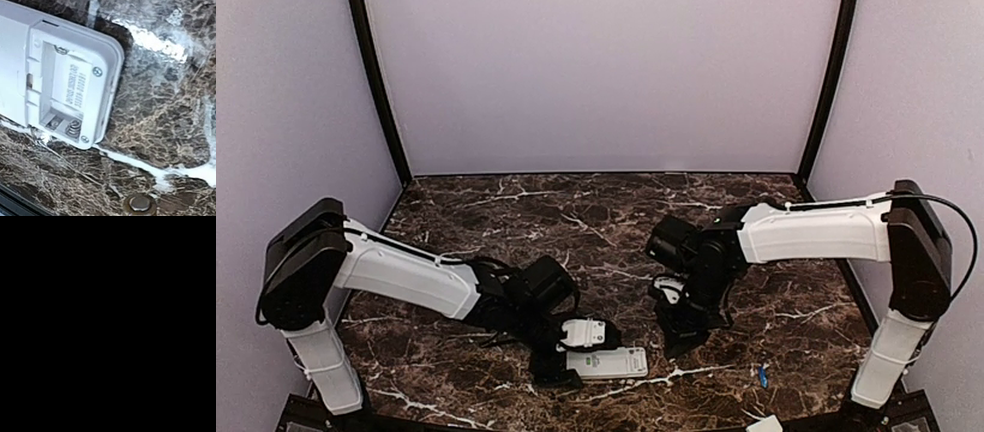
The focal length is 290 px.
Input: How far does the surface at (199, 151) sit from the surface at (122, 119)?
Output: Roughly 3.8 centimeters.
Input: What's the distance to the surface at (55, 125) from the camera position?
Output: Around 13.5 centimeters.
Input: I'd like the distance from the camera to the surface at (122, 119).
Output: Roughly 13.2 centimeters from the viewpoint.
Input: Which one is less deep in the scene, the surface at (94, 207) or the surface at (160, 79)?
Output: Going with the surface at (160, 79).
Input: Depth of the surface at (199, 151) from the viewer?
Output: Roughly 12.4 centimeters from the viewpoint.
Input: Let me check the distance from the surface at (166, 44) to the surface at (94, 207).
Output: Estimated: 12.5 centimeters.
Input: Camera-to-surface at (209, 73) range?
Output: Roughly 10.2 centimeters from the viewpoint.
